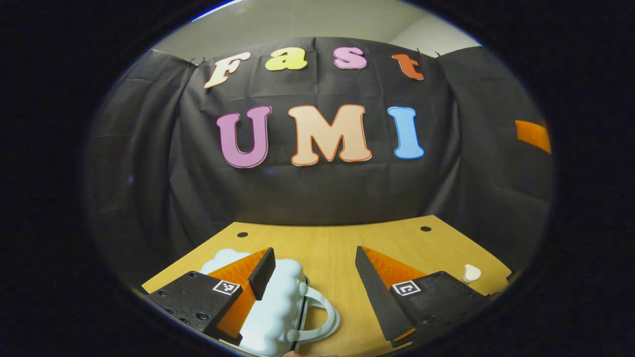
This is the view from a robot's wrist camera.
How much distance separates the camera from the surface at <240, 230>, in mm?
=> 674
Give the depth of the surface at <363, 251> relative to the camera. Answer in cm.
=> 12.7
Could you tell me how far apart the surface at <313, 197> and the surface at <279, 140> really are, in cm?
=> 33.6
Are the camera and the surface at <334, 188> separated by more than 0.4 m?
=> yes
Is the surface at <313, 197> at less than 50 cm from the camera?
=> no
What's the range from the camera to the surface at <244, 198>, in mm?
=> 752
